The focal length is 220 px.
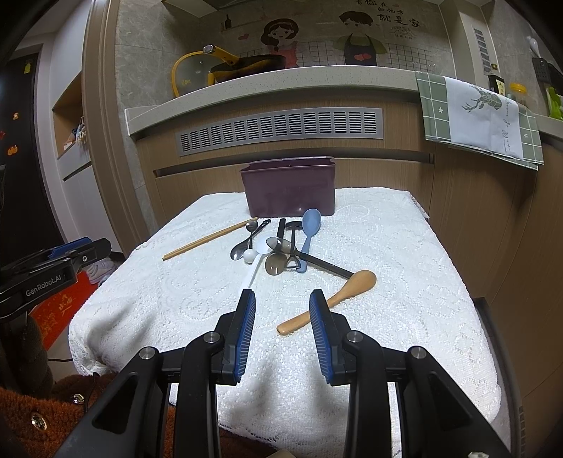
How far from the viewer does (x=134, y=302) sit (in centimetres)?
26.0

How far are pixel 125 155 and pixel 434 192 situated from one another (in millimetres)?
972

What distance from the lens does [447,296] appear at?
0.678 ft

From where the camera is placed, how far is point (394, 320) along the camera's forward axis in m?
0.199

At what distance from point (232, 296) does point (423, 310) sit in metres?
0.237

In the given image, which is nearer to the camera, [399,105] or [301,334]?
[301,334]

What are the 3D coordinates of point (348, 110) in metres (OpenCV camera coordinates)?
(0.163, -0.291, 0.460)

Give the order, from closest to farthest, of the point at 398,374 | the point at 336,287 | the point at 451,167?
the point at 398,374, the point at 336,287, the point at 451,167

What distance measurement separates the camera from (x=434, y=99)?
35.5 centimetres

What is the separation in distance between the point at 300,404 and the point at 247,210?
42.0cm

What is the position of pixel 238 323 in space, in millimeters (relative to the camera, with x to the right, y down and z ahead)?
(-19, 40, 85)

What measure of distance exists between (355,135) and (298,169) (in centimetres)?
21.4

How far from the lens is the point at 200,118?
0.546 metres

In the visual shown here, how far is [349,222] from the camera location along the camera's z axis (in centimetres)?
40.0

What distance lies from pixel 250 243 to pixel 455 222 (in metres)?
0.593

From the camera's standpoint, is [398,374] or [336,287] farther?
[336,287]

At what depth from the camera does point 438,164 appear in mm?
454

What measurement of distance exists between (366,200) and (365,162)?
0.360 ft

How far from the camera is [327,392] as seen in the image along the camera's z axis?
0.144m

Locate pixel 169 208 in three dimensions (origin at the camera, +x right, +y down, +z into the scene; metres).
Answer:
(-0.410, -0.078, 0.725)

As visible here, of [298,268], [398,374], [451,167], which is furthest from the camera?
[451,167]

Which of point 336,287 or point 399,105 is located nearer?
point 336,287

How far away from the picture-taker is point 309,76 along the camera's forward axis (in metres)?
0.420
